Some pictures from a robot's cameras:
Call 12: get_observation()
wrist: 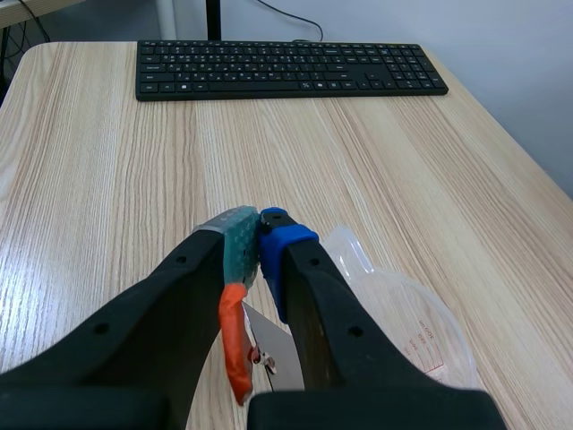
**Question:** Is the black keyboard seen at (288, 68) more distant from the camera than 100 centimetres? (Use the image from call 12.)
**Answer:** No.

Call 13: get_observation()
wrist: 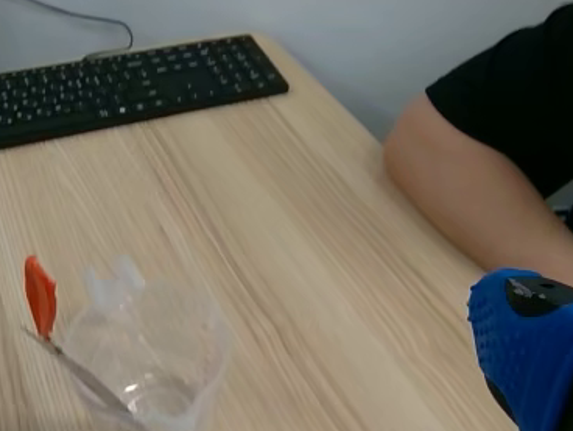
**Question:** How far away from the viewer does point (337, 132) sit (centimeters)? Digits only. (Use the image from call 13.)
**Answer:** 65.9

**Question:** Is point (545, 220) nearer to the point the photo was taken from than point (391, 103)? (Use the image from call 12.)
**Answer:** Yes.

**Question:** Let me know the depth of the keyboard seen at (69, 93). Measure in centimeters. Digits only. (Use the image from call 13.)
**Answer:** 64.4

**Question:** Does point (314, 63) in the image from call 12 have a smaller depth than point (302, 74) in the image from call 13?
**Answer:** Yes.

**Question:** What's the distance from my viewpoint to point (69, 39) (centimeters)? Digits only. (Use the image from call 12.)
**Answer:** 83.2

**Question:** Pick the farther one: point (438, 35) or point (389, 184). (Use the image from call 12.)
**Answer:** point (438, 35)

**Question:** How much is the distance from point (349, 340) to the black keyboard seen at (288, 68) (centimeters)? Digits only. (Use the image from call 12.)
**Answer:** 45.3

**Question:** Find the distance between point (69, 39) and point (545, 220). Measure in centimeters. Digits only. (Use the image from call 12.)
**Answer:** 102.3

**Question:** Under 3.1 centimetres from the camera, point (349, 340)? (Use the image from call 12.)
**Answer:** No.

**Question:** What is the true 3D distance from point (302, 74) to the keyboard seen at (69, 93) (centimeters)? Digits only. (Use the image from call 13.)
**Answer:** 26.6

